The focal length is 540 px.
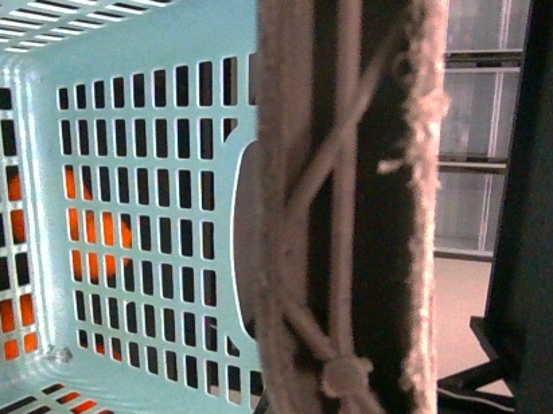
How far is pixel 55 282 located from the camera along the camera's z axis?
0.36 metres

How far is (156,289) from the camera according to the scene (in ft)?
1.06

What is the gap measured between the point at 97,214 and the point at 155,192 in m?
0.05

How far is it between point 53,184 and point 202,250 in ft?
0.39

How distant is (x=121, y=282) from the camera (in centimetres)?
33.7

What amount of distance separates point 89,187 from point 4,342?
0.12m

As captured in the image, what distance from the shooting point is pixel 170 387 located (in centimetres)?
32.9

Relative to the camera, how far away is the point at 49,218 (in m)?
0.35

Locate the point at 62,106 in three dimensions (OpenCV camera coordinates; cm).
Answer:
(-13.4, -6.2, 33.8)

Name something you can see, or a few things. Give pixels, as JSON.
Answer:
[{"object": "handle bar", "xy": [347, 195]}]

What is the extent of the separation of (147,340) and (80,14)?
19.3 centimetres

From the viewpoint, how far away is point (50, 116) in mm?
339

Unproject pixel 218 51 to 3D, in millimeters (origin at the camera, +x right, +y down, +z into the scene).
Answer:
(-29, -76, 271)

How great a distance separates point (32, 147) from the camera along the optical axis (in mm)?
341

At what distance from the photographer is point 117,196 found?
1.075ft
